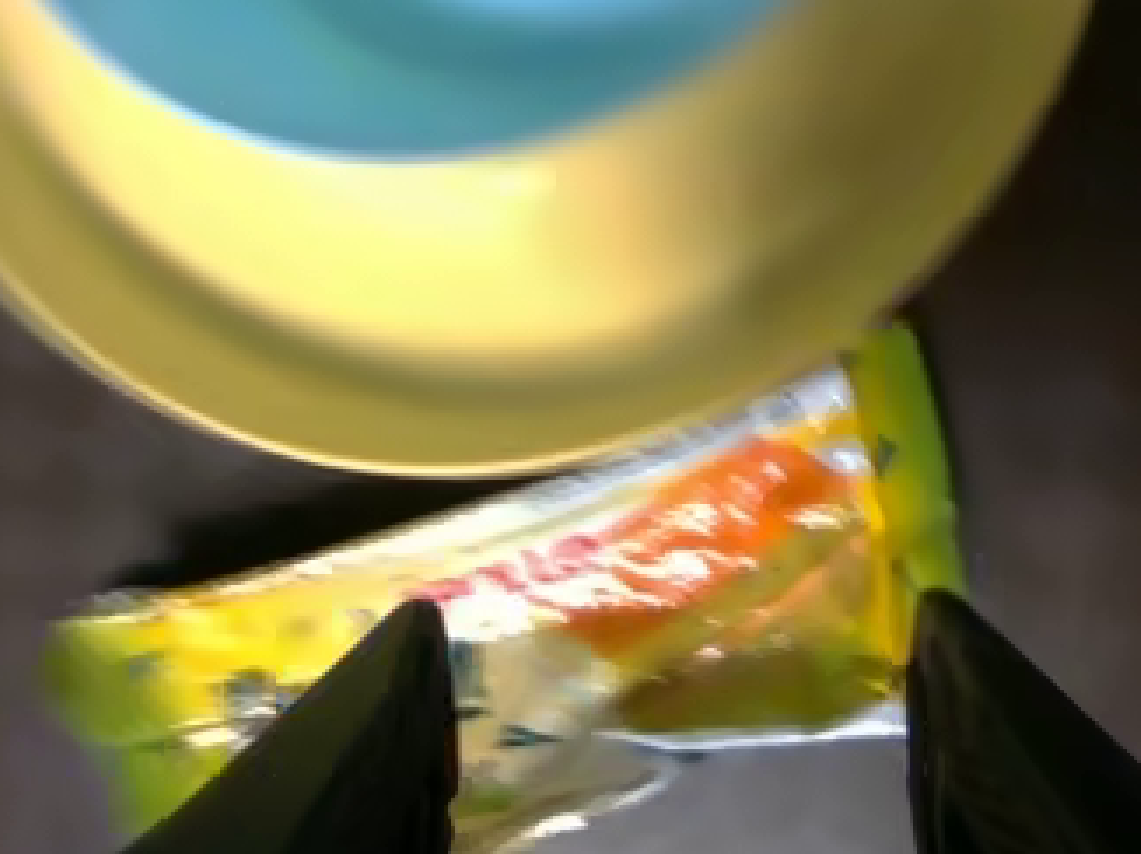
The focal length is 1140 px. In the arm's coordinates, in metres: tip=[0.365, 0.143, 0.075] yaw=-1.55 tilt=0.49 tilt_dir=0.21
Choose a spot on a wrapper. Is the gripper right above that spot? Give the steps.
Wrapper: at (603, 575)
Spot straight below the gripper: (705, 551)
Error right in the image ≈ -0.014 m
Error up in the image ≈ -0.004 m
Image right, in the arm's axes = (cos(yaw), sin(yaw)) = (cos(-1.55), sin(-1.55)) = (0.021, -1.000)
Image up, in the arm's axes = (-sin(yaw), cos(yaw)) = (1.000, 0.021)
Move = error right × image right + error up × image up = -0.014 × (0.021, -1.000) + (-0.004) × (1.000, 0.021) = (-0.004, 0.014) m
Goal = tip + move = (0.365, 0.143) + (-0.004, 0.014) = (0.361, 0.157) m
Distance to move = √((-0.004)² + 0.014²) = 0.015 m
Lined up (within 0.02 m)? 0.015 < 0.02, so yes
